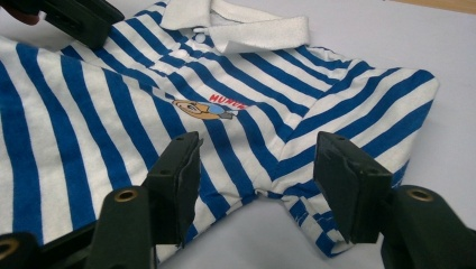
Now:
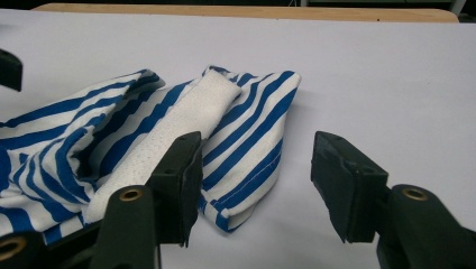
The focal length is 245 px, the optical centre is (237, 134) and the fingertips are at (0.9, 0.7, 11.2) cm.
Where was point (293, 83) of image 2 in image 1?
[431, 91]
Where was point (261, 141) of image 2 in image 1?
[384, 156]
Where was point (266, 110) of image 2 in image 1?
[391, 116]
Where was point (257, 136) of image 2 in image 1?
[379, 147]
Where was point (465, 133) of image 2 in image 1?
out of view
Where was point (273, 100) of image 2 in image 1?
[404, 106]
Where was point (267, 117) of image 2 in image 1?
[394, 126]
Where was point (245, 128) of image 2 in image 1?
[354, 130]
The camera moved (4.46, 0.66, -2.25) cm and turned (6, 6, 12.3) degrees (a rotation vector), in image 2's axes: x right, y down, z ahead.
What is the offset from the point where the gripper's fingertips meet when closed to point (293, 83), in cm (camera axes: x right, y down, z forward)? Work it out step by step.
In image 1: (431, 91)
Lens distortion: small
Corrected for the turn = (431, 91) rotated by (-6, -6, -12.3) degrees = (380, 85)
Parallax in x = 380 - 293 = 87 px
Pixels from centre = 380 - 237 = 143 px
Depth = (focal length * move right - pixels from centre * move ahead) / parallax = (245 * 4.46 - 143 * (-2.25)) / 87 = (1092.7 - (-321.75)) / 87 = 1414.45 / 87 = 16.3 cm
Right of the camera = (x - centre x) * depth / focal length = (293 - 237) * 16.3 / 245 = 3.7 cm
Down from the camera = (y - centre y) * depth / focal length = (83 - 134) * 16.3 / 245 = -3.4 cm
From the fingertips = (right, down, depth) - fingertips = (3.7, -3.4, 16.3) - (0.9, 0.7, 11.2) = (2.8, -4.1, 5.1) cm
Would closing now pinch that exact spot? no
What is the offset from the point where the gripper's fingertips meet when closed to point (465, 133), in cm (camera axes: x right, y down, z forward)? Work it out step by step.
In image 1: out of view, so can't triangulate
Depth ≈ 15.2 cm
Right of the camera ≈ 14.3 cm
Down from the camera ≈ 0.0 cm
From the fingertips = (right, down, depth) - fingertips = (14.3, 0.0, 15.2) - (0.9, 0.7, 11.2) = (13.4, -0.7, 4.0) cm
Would closing now pinch that exact spot? no
